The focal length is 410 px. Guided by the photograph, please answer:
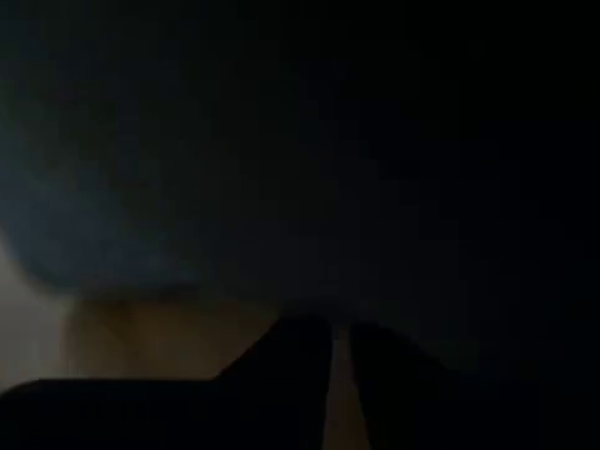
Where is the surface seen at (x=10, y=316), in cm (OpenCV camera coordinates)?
(-9.9, 3.1, 13.7)

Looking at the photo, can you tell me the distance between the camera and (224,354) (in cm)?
13.3

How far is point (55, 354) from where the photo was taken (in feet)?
0.420

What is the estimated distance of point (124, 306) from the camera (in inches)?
5.67

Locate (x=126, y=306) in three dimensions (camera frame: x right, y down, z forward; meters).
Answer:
(-0.062, 0.029, 0.144)

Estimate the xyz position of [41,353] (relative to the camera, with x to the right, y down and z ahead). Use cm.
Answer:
(-8.2, 4.1, 12.8)

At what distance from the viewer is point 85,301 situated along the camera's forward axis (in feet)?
0.472

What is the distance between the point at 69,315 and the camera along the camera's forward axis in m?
0.140

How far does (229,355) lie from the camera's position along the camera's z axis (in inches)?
5.22

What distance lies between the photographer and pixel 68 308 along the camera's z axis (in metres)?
0.142

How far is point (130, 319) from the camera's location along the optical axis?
0.141 meters

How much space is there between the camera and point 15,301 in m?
0.142
